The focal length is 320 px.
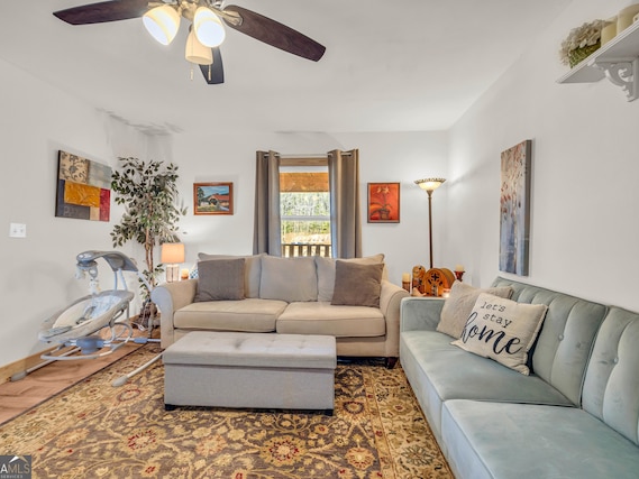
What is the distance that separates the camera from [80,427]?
1.82m

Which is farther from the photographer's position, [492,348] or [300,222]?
[300,222]

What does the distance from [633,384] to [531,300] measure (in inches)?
29.5

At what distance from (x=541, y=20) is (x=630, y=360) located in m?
1.94

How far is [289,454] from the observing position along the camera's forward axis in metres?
1.61

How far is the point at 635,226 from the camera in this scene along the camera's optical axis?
1.38 meters

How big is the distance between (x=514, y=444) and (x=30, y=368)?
3321 mm

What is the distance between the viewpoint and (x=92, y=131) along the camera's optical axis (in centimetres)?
331

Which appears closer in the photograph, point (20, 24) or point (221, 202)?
point (20, 24)

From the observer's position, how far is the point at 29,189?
8.67 ft

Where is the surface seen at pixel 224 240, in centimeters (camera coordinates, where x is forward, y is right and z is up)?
(417, -123, -1)

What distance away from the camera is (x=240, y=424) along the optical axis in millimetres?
1873

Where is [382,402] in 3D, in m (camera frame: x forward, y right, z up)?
(2.13, 0.41, -1.07)

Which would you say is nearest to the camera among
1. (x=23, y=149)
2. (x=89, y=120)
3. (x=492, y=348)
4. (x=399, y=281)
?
(x=492, y=348)

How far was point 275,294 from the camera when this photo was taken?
10.7 ft

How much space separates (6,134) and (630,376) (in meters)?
3.93

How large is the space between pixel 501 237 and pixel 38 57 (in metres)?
3.72

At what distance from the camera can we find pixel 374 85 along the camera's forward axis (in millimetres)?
2786

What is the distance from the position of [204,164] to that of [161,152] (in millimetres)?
598

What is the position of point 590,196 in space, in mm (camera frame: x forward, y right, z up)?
(1641, 1373, 216)

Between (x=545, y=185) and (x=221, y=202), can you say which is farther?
(x=221, y=202)

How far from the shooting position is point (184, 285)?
3.02m

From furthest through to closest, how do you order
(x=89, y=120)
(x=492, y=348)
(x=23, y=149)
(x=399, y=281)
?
(x=399, y=281) → (x=89, y=120) → (x=23, y=149) → (x=492, y=348)
